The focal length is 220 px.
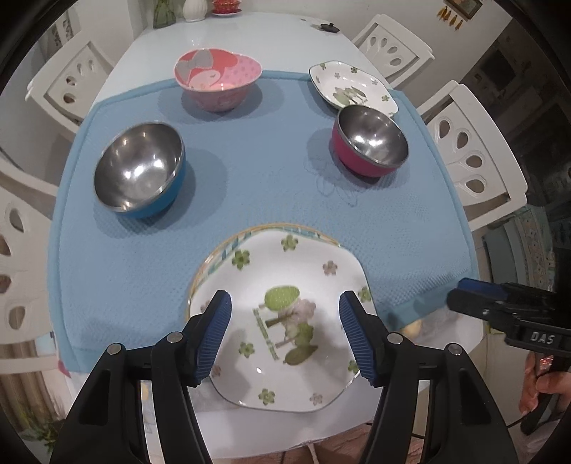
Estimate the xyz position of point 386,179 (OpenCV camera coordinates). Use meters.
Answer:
(0.155, -0.090, 0.296)

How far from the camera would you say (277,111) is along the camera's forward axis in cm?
29.7

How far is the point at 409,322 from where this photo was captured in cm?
23.9

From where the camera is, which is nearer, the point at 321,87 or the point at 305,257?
the point at 305,257

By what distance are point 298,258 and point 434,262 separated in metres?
0.221

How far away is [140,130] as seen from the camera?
7.11 inches

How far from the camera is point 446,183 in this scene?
33.6 cm

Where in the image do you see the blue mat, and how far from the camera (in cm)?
(257, 167), 25.9 cm

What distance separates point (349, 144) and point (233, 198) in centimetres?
15.3

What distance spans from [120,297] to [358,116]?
1.270 ft

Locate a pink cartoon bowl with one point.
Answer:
(217,82)

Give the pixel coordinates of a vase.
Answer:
(194, 9)

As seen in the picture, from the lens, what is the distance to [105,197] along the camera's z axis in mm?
165

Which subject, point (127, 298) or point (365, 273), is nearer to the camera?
point (127, 298)

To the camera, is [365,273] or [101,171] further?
[365,273]

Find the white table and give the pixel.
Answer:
[221,32]

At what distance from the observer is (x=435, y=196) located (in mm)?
314

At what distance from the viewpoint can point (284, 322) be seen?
0.697 feet

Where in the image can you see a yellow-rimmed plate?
(228,246)

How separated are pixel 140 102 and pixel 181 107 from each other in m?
0.091

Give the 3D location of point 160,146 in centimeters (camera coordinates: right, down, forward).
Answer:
(-13.9, -10.4, 20.2)

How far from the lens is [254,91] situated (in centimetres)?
30.3
